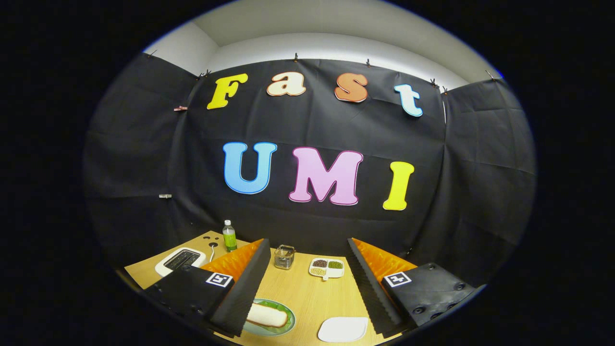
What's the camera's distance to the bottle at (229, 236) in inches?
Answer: 24.1 in
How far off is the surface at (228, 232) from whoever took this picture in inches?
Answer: 24.1 in
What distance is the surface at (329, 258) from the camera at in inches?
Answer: 27.3 in
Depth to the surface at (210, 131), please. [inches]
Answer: 31.5 in
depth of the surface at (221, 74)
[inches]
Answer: 31.1 in
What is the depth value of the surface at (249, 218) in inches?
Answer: 31.4 in
